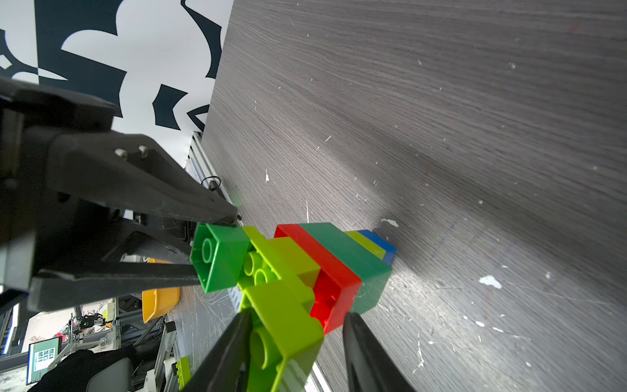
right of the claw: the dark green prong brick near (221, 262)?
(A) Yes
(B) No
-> (B)
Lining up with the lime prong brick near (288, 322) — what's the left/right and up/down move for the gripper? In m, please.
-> 0.006m to the left, 0.011m up
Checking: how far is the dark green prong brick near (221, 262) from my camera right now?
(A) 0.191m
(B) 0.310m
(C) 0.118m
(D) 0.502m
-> (C)
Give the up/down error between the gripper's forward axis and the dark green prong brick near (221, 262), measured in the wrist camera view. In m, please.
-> 0.006m up
